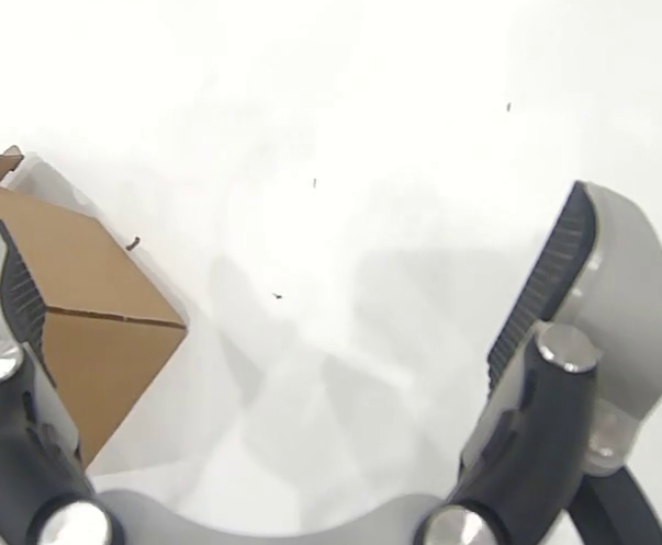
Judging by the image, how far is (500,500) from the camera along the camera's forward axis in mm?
74

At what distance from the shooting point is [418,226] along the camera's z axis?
19.7cm

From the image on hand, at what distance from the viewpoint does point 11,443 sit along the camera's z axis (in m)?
0.07

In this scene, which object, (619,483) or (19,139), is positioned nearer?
(619,483)

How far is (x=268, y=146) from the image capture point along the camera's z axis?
221mm

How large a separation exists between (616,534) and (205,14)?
0.827ft

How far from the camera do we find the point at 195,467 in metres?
0.20

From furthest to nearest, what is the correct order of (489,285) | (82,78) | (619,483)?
(82,78) > (489,285) > (619,483)

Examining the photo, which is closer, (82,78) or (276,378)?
(276,378)

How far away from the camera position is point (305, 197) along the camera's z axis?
211 mm

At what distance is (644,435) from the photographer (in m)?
0.17

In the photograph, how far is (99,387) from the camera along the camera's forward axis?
184mm

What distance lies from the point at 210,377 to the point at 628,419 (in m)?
0.15

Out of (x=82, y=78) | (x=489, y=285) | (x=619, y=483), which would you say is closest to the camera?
(x=619, y=483)

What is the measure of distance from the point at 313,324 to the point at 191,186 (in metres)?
0.08

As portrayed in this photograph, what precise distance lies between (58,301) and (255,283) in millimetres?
79

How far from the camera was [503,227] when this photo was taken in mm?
188

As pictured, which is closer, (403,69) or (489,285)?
(489,285)

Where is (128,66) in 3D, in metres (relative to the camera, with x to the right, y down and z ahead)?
(-0.102, -0.106, 0.255)

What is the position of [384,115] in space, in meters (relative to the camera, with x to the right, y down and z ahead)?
(0.024, -0.061, 0.210)

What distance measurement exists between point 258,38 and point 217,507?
0.20 metres

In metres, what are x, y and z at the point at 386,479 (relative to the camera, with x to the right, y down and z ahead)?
(0.019, 0.067, 0.183)

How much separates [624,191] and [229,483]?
0.17 metres
